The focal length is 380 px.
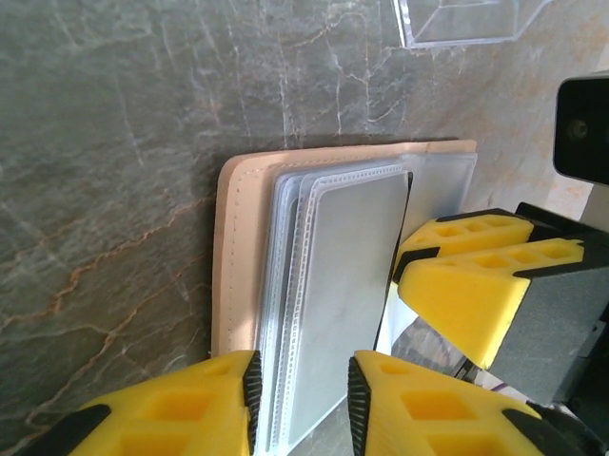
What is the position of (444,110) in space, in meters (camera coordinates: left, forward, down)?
(-0.062, 0.160, -0.051)

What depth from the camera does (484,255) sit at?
135mm

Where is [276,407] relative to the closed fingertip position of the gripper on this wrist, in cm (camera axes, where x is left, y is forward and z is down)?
(0.8, 1.5, 1.7)

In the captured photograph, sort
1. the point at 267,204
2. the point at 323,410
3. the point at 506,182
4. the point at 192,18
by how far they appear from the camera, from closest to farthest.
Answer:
1. the point at 192,18
2. the point at 267,204
3. the point at 323,410
4. the point at 506,182

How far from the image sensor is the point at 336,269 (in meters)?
0.109

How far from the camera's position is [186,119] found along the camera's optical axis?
0.231 feet

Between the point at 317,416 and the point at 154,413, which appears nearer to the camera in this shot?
the point at 154,413

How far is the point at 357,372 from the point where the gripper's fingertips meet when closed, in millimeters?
17

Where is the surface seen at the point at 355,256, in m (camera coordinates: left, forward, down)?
(-0.017, 0.117, 0.009)

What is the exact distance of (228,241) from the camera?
3.23 inches

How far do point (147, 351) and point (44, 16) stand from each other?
0.211 ft

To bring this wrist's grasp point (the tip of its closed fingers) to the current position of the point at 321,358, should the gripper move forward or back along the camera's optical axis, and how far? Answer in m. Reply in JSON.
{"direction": "forward", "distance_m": 0.027}

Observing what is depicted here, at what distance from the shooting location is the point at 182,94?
0.223 ft

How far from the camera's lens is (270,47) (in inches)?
3.13

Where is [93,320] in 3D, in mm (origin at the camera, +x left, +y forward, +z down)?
(39, 70, 17)

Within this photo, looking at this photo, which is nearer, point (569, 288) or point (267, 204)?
point (267, 204)

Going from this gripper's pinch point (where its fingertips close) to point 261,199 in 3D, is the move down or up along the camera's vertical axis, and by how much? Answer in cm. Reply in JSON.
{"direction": "up", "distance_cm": 4.1}

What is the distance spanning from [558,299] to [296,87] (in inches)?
4.21

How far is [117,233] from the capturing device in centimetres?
6.8

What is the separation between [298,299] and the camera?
0.098 meters

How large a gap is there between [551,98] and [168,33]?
37.0cm

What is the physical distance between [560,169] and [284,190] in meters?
0.147

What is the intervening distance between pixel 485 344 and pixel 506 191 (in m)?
0.231

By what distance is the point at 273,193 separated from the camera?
85 mm

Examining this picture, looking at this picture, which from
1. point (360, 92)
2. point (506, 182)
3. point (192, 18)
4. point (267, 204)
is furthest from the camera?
point (506, 182)

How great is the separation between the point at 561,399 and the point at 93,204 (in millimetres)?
172

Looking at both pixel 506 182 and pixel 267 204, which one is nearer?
pixel 267 204
